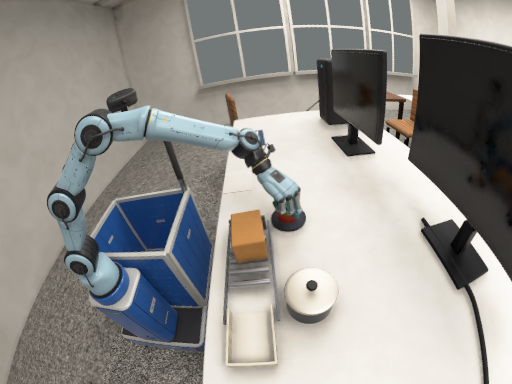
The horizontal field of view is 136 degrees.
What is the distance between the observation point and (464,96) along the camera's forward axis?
34.6cm

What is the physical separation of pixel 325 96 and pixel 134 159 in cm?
359.8

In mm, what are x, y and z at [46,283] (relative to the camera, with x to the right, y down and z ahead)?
(-2271, 992, 1380)

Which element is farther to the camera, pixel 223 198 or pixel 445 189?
pixel 223 198

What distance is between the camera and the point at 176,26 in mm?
3035

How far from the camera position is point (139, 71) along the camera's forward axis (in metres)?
3.473

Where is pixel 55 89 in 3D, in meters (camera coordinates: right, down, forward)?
(-2.654, -1.357, 1.723)

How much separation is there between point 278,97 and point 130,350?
4.416 metres

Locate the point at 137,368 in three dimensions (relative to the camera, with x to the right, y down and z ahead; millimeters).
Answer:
(-734, 1094, 868)

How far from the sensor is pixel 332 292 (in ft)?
1.392

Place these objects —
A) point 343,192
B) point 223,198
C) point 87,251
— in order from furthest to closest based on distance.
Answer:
point 223,198 → point 343,192 → point 87,251

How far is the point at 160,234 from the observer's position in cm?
135.3

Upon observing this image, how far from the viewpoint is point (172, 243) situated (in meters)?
0.834

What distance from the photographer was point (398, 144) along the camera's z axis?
3.616ft

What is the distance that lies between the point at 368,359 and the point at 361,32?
4.873m

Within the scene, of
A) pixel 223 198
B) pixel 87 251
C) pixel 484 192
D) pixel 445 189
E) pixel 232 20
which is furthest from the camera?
pixel 232 20

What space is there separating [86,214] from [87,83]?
2057 millimetres

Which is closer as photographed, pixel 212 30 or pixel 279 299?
pixel 279 299

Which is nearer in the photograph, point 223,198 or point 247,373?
point 247,373

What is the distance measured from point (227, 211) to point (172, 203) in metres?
0.533

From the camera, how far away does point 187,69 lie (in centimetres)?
357.9

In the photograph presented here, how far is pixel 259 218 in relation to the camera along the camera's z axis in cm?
61.0

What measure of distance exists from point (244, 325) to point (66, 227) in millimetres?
604
